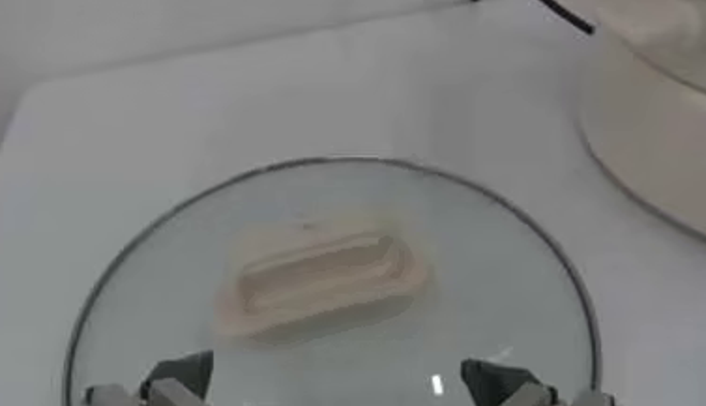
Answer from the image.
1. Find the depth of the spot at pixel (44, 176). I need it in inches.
18.4 in
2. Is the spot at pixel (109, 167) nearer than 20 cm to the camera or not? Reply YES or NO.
NO
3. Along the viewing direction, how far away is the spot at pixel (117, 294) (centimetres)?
36.3 cm
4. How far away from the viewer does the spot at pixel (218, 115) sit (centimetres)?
51.2 cm
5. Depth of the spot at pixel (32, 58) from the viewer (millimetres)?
574 mm
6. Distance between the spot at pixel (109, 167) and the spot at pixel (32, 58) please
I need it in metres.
0.192 m
